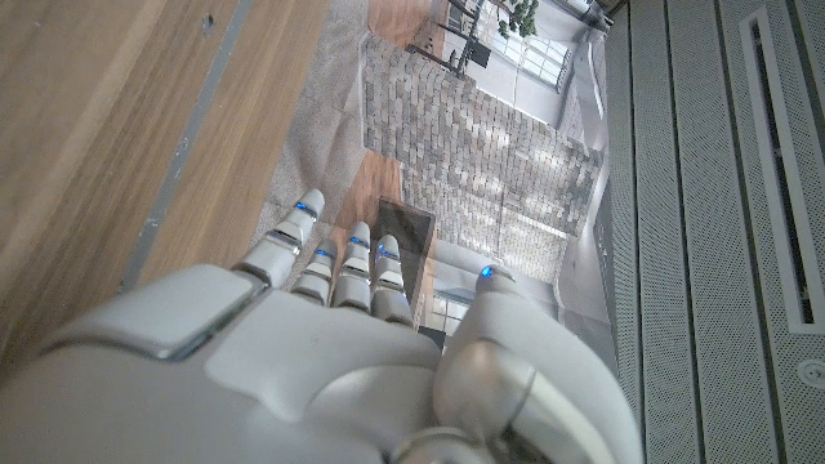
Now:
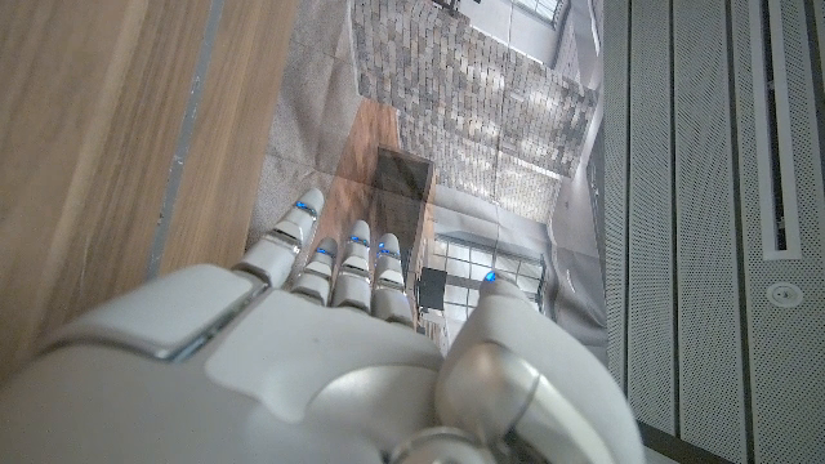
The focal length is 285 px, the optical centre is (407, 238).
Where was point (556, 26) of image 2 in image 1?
[560, 90]
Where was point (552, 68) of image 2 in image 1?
[557, 129]
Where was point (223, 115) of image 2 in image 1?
[215, 171]
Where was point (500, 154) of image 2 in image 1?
[505, 210]
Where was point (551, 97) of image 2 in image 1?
[556, 156]
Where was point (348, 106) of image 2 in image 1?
[353, 158]
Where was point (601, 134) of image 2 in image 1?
[607, 195]
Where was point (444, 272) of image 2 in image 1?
[442, 332]
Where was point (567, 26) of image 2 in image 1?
[571, 90]
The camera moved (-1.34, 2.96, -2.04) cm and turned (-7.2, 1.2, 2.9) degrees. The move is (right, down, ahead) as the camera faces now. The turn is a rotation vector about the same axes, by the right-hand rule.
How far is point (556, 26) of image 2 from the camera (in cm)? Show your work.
Same point in image 1: (560, 90)
Lens distortion: small, but non-square pixels can throw off triangulation
Depth: about 81.7 cm
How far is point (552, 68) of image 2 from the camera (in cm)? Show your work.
Same point in image 1: (557, 129)
Lens distortion: small, but non-square pixels can throw off triangulation
Depth: about 78.4 cm
